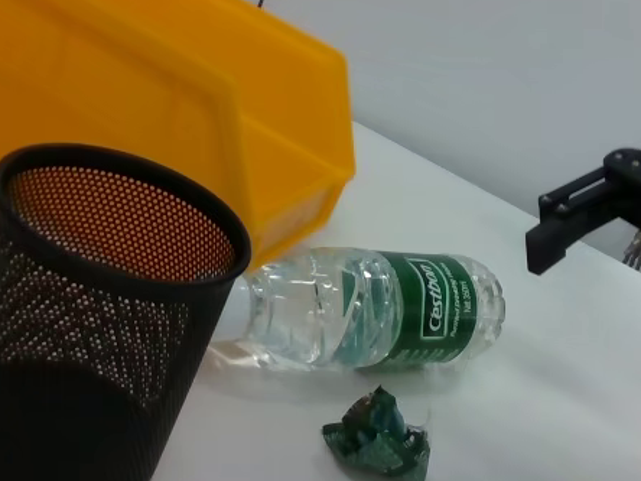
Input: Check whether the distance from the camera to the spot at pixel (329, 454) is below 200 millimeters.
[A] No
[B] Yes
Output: [A] No
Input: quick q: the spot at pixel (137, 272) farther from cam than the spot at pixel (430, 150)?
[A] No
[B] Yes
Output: [A] No
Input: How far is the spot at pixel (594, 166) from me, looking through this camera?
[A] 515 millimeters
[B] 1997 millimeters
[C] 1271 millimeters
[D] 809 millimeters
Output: [D] 809 millimeters
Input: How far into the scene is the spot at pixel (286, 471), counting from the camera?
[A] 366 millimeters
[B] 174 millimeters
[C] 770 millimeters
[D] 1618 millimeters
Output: [A] 366 millimeters
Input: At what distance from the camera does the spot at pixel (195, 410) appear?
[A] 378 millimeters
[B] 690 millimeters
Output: [A] 378 millimeters
